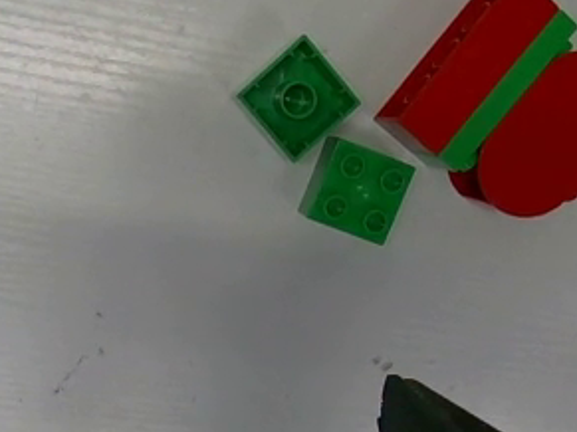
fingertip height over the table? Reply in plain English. I'd estimate 6.4 inches.
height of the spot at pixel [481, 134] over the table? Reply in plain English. It's 1.2 inches up.
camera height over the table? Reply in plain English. It's 11.9 inches up.
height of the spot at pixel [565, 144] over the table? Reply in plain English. Its height is 1.2 inches.
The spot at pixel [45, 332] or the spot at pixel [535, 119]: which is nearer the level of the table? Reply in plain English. It's the spot at pixel [45, 332].
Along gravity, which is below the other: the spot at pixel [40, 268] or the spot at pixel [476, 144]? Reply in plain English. It's the spot at pixel [40, 268].
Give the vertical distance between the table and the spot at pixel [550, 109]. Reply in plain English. It's 1.2 inches up.
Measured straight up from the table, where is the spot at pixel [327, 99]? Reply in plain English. It's 0.6 inches up.
